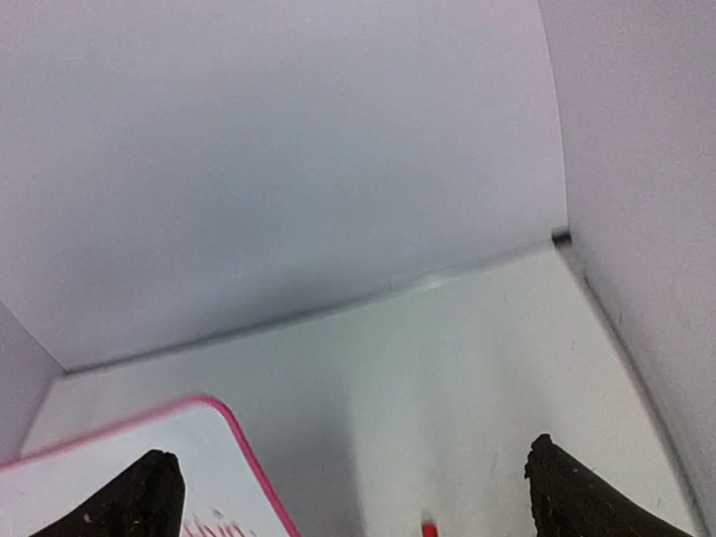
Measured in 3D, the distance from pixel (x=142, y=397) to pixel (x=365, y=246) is 48.6 centimeters.
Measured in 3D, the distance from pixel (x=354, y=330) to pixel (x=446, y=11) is 46.1 centimeters.
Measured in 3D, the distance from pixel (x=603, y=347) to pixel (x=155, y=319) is 76.3 centimeters.
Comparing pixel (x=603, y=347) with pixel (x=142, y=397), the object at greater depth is pixel (x=142, y=397).
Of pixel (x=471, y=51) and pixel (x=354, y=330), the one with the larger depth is pixel (x=354, y=330).
